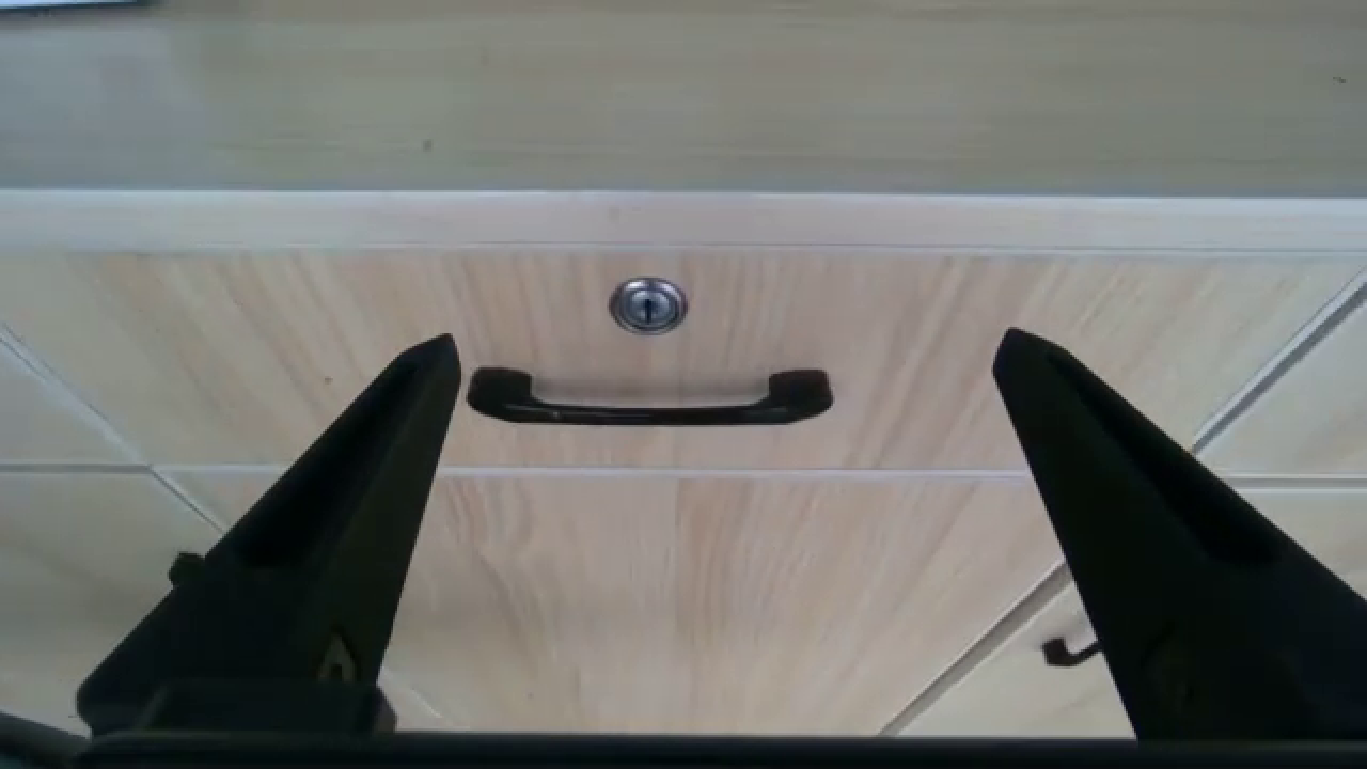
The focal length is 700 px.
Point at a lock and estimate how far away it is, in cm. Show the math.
Pixel: (648, 306)
Edge pixels: (609, 306), (686, 306)
Span in the image = 686 - 609 = 77 px
Physical span ~ 2.5 cm
Distance from the camera = focal length * physical span / span in the image = 700 * 2.5 / 77 = 22.7 cm
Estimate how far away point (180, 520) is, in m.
0.35
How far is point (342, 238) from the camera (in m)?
0.21
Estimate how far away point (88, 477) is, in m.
0.31
